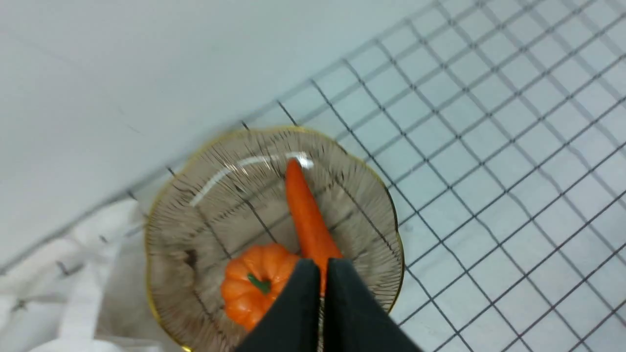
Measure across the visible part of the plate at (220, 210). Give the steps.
True size: about 23.7 cm
Edge pixels: (147, 262), (391, 201)
Size in the image = sqrt((391 - 147)^2 + (262 - 201)^2) = 252 px
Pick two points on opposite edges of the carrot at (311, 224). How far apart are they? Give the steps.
True size: about 2.9 cm
Edge pixels: (296, 232), (323, 220)
Size in the image = sqrt((323 - 296)^2 + (232 - 220)^2) = 30 px
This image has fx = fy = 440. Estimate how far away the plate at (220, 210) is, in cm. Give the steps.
Distance = focal length * true size / size in the image = 440 * 23.7 / 252 = 41.4 cm
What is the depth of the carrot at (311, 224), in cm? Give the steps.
Distance = focal length * true size / size in the image = 440 * 2.9 / 30 = 42.5 cm
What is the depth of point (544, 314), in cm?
43.9
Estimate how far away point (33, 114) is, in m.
0.303
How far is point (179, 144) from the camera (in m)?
0.451
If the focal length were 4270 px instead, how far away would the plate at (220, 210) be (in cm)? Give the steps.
Distance = focal length * true size / size in the image = 4270 * 23.7 / 252 = 401.6 cm
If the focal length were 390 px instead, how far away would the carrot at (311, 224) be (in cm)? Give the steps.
Distance = focal length * true size / size in the image = 390 * 2.9 / 30 = 37.7 cm
